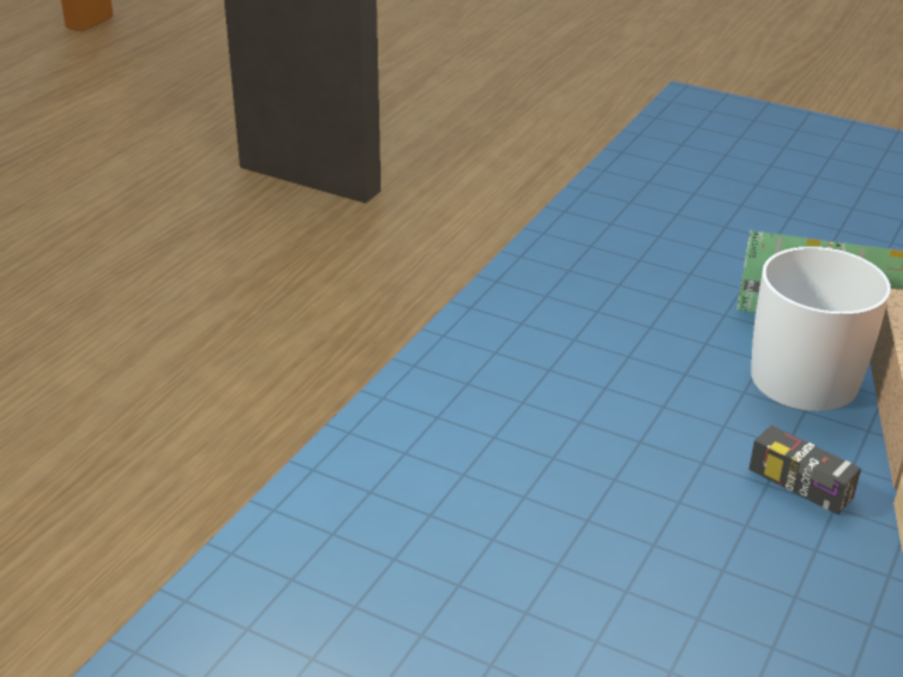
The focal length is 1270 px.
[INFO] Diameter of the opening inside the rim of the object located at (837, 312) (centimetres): 9.1
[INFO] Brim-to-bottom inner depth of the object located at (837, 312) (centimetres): 8.8
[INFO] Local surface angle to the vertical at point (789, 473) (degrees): 0
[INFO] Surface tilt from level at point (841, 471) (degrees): 1
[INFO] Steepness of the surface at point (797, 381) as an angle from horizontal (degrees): 86
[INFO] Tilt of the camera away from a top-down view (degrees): 55
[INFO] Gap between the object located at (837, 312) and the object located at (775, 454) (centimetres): 6.3
